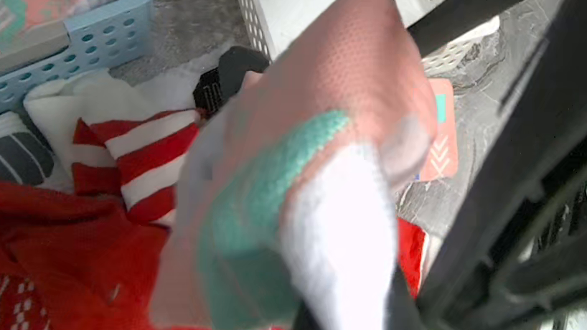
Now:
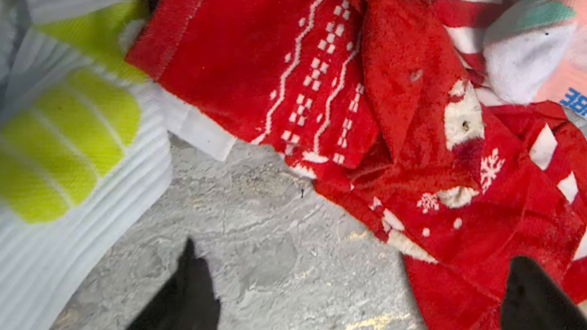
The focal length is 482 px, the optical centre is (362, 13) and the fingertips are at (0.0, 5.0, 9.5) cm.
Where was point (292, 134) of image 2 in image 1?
out of view
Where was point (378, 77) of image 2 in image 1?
[67, 324]
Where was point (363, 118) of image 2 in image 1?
out of view
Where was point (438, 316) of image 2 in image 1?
out of view
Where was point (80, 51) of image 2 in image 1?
out of view
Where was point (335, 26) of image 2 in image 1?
[22, 304]
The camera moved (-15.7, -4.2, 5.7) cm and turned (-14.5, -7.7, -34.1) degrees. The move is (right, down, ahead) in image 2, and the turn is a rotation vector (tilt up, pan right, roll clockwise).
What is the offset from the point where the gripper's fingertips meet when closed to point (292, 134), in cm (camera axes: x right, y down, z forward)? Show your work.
In image 1: out of view, so can't triangulate
Depth ≈ 22.4 cm
Right of the camera ≈ -3.2 cm
Down from the camera ≈ 5.3 cm
From the fingertips = (right, down, depth) - fingertips = (-3.2, 5.3, 22.4) - (0.0, 5.0, 9.5) = (-3.2, 0.3, 12.9) cm
Is that point where the fingertips would close? no
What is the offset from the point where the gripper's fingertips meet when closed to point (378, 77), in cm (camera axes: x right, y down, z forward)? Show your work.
In image 1: (67, 324)
Lens distortion: small
Corrected for the turn = (67, 324) rotated by (14.5, 7.7, 34.1) degrees = (94, 1)
Shift in x = 94 - 378 = -284 px
Pixels from centre = 94 - 362 = -268 px
Depth = (focal length × move right - pixels from centre × move ahead) / shift = (482 × (-15.7) - (-268) × 5.7) / (-284) = (-7567.4 - (-1527.6)) / (-284) = -6039.8 / (-284) = 21.3 cm
Right of the camera ≈ 0.7 cm
Down from the camera ≈ 2.6 cm
From the fingertips = (right, down, depth) - fingertips = (0.7, 2.6, 21.3) - (0.0, 5.0, 9.5) = (0.7, -2.4, 11.8) cm
Is that point where the fingertips would close? no
